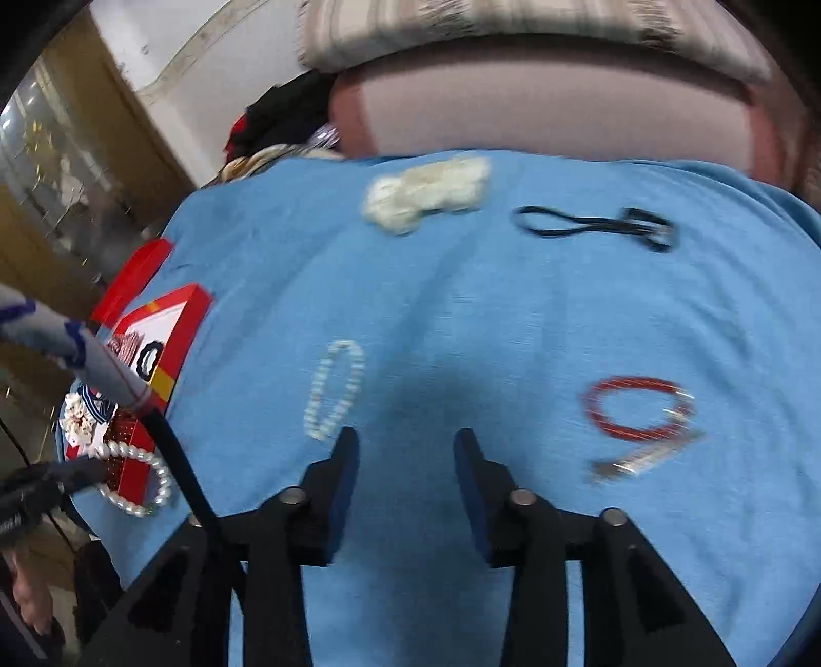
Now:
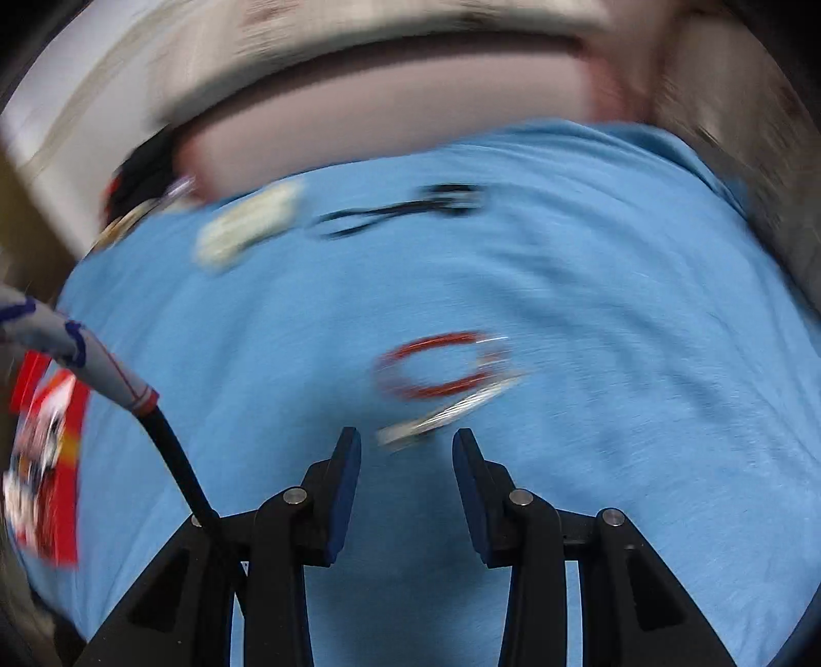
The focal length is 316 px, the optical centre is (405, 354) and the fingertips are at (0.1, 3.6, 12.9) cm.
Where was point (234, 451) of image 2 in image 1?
[404, 431]
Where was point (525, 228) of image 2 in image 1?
[719, 286]
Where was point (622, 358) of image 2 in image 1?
[771, 441]
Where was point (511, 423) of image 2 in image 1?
[686, 480]
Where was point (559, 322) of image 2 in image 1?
[734, 393]
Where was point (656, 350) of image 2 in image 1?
[794, 440]
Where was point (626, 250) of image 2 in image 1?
[790, 336]
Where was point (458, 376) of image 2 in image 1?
[652, 424]
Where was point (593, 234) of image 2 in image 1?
[767, 311]
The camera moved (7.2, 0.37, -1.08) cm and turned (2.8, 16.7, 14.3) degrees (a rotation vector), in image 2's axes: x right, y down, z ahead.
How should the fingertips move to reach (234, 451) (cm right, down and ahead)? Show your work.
Same point in image 1: (404, 431)
Lens distortion: too large to triangulate
Depth by eye ≈ 17.4 cm
Right of the camera ≈ -10.9 cm
Down from the camera ≈ 6.2 cm
From the fingertips = (right, down, depth) − fingertips = (-10.9, 6.2, 17.4) − (0.1, 3.6, 12.9) = (-11.0, 2.6, 4.5) cm
Is that point where the fingertips would close? no
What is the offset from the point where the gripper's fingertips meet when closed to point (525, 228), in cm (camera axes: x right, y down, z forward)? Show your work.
Same point in image 1: (719, 286)
Lens distortion: too large to triangulate
Depth by eye ≈ 22.5 cm
Right of the camera ≈ 9.6 cm
Down from the camera ≈ -10.1 cm
From the fingertips = (right, down, depth) − fingertips = (9.6, -10.1, 22.5) − (0.1, 3.6, 12.9) = (9.5, -13.7, 9.6) cm
Is that point where the fingertips would close? no
